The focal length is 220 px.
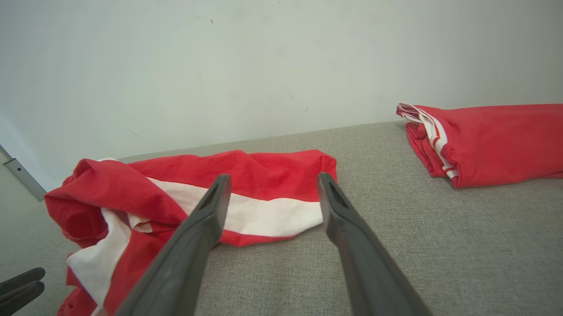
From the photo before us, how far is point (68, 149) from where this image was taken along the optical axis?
0.773 m

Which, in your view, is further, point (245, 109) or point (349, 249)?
point (245, 109)

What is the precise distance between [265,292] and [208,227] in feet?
0.396

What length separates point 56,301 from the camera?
20.2cm

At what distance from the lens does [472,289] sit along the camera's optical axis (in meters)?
0.137

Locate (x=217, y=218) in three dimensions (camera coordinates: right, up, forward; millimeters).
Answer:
(-24, -24, 84)

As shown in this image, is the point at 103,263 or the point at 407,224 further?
the point at 407,224

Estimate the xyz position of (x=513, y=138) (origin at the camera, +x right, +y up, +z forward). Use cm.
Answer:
(25.2, 1.9, 22.2)

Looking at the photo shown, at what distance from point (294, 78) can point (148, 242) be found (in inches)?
17.57

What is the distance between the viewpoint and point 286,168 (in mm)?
215

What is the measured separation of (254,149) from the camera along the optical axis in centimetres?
38.4

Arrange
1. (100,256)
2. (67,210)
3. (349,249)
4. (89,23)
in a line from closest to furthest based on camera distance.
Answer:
(349,249) → (100,256) → (67,210) → (89,23)

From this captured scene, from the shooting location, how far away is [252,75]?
0.526 metres

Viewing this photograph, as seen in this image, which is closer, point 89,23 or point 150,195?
point 150,195

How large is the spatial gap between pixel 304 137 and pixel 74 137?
2.776 feet

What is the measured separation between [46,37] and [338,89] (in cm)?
82.1

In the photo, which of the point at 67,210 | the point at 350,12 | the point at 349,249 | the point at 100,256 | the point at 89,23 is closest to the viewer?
the point at 349,249

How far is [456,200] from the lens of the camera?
19.8cm

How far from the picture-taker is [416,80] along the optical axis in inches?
18.55

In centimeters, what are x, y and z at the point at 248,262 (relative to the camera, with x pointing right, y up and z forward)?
(-2.9, -9.5, 19.1)

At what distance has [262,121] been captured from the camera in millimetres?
584

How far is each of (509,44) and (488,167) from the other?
40.0 cm

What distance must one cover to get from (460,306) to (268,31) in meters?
0.522
